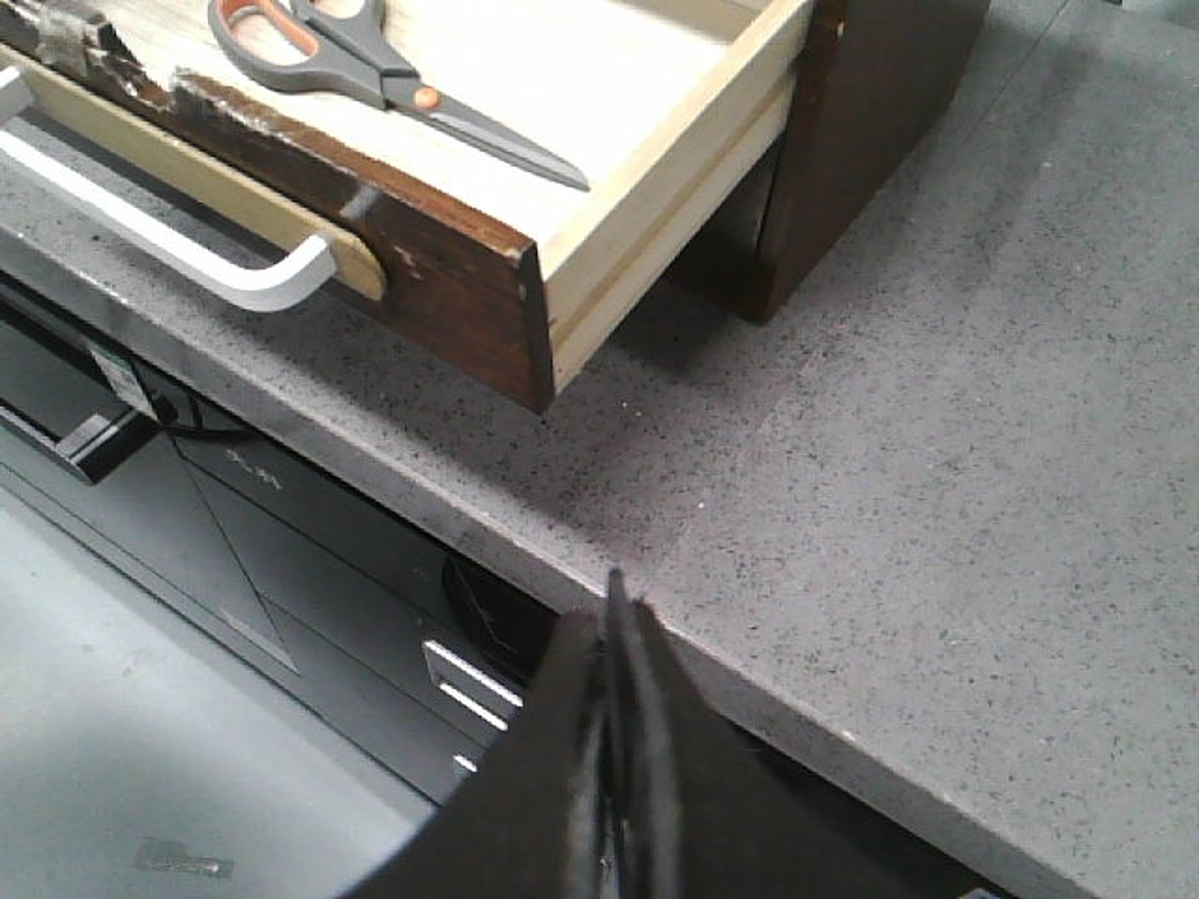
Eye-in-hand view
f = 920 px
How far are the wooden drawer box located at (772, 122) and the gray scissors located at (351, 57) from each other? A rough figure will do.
18 cm
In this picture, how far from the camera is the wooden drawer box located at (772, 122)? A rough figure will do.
37 cm
